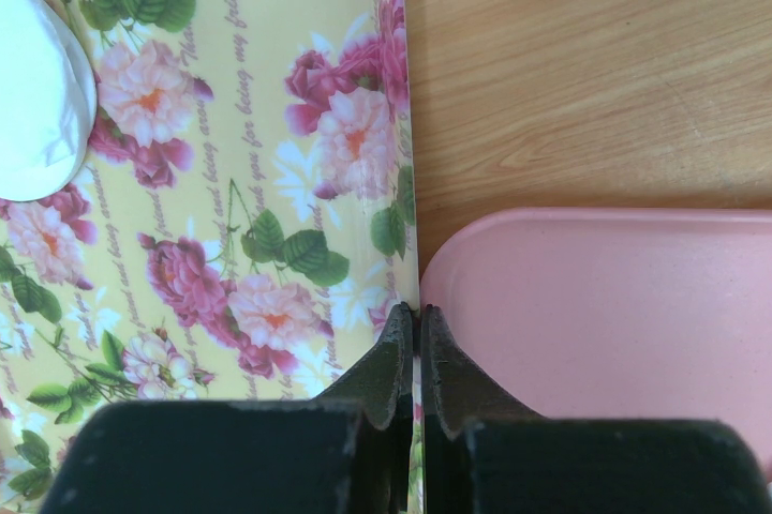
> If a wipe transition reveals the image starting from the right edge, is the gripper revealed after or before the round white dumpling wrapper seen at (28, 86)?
Before.
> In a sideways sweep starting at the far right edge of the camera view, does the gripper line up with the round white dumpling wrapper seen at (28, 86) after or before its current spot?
After.
